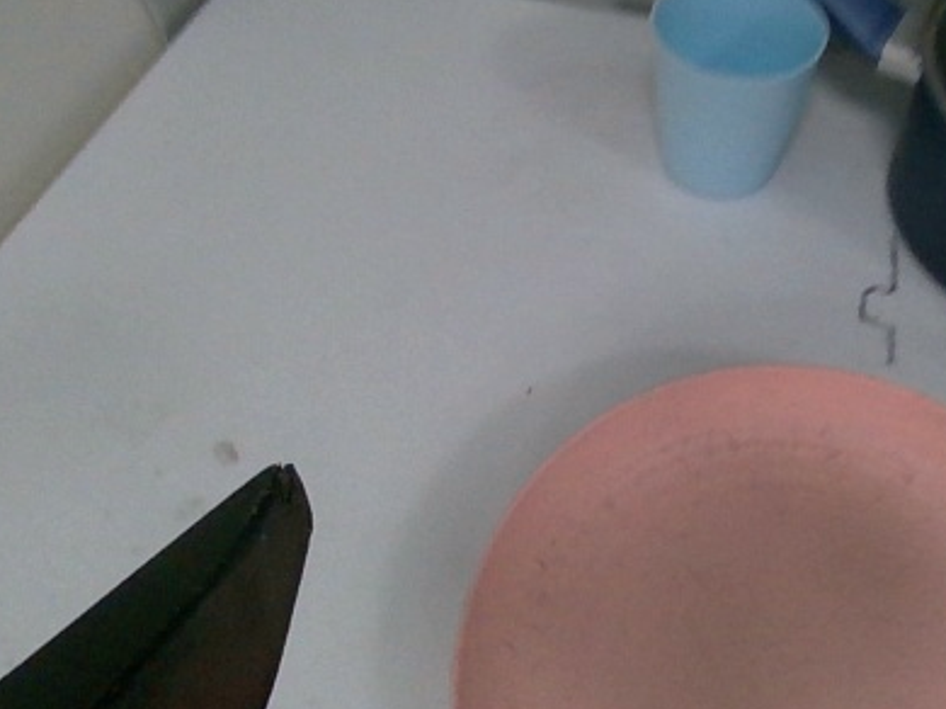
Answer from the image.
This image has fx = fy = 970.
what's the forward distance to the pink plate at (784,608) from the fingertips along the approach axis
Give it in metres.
The pink plate at (784,608): 0.156 metres.
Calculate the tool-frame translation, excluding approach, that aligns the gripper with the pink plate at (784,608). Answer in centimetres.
Shift 5.8 centimetres right and 20.1 centimetres down.
